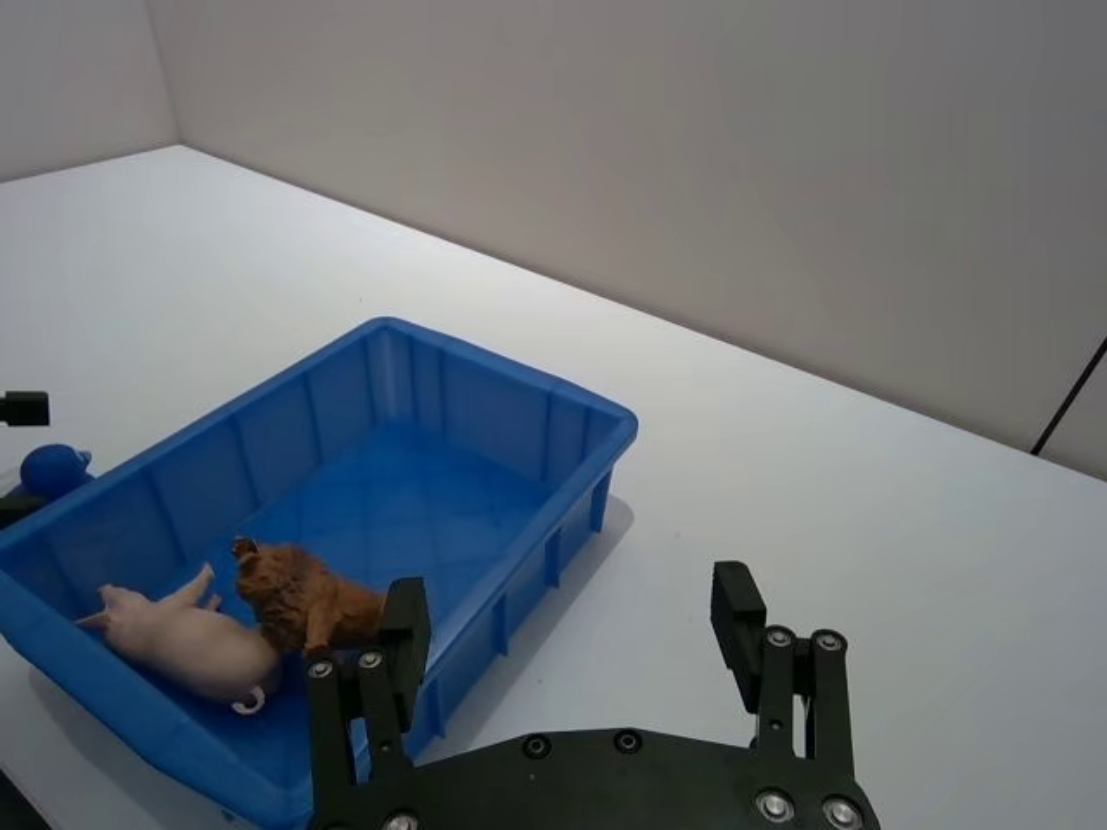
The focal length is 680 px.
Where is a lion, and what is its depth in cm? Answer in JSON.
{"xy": [303, 597], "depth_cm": 27.5}
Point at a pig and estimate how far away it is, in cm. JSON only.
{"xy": [182, 638], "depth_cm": 27.8}
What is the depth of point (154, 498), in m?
0.313
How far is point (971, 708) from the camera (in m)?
0.317
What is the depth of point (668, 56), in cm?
49.1
